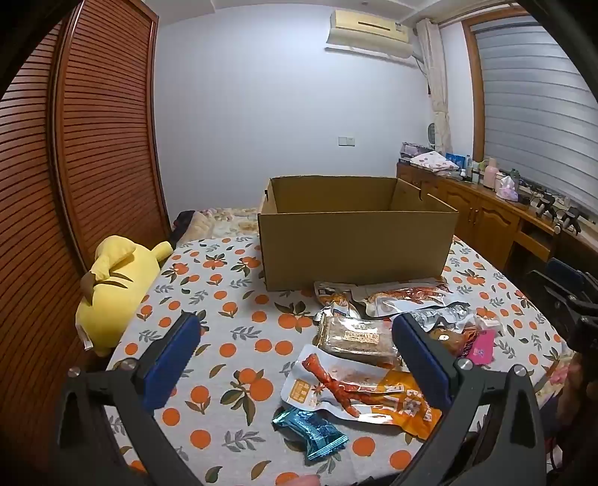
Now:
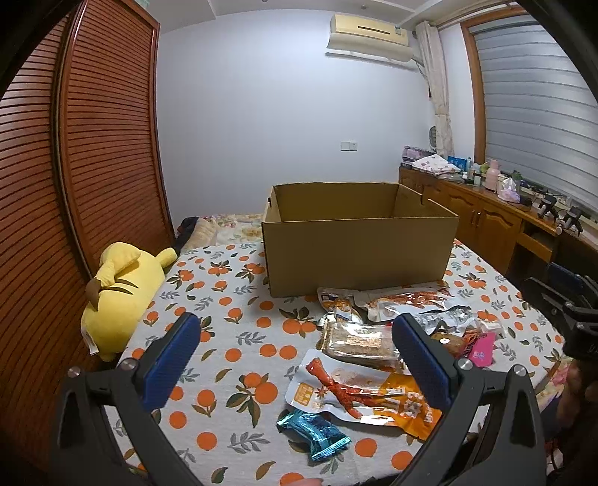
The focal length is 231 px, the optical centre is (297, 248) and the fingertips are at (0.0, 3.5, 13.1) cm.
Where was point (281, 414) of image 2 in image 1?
[276, 411]
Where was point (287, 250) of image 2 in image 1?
[283, 241]
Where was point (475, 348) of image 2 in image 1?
[475, 346]
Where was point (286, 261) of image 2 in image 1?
[281, 253]
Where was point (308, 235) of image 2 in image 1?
[304, 225]
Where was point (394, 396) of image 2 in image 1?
[392, 394]
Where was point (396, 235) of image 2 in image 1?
[394, 227]
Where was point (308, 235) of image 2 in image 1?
[303, 225]
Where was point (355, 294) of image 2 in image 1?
[353, 288]
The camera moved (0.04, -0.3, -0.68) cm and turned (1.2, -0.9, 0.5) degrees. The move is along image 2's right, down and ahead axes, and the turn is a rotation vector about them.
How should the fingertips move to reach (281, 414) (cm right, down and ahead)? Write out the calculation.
Match in image 1: (276, 411)
Lens distortion: too large to triangulate
Depth ~ 18.1 cm
Right of the camera ~ -1.6 cm
Down from the camera ~ 16.1 cm
From the fingertips = (right, down, depth) - fingertips = (-1.6, 16.1, 18.1) - (0.0, 3.5, 13.1) = (-1.6, 12.6, 5.0) cm
If I closed now, would that point be between the fingertips? no
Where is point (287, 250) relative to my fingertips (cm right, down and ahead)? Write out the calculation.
Match in image 1: (283, 241)
Lens distortion: small
Corrected for the turn = (283, 241) rotated by (-1.2, 0.9, -0.5) degrees = (287, 246)
Shift in y = 246 - 250 = -4 px, too small to triangulate
Depth ~ 30.8 cm
Right of the camera = (x - centre x) * depth / focal length = (287 - 297) * 30.8 / 231 = -1.3 cm
Down from the camera = (y - centre y) * depth / focal length = (250 - 248) * 30.8 / 231 = 0.3 cm
From the fingertips = (right, down, depth) - fingertips = (-1.3, 0.3, 30.8) - (0.0, 3.5, 13.1) = (-1.3, -3.2, 17.7) cm
If I closed now, would that point be between the fingertips? no
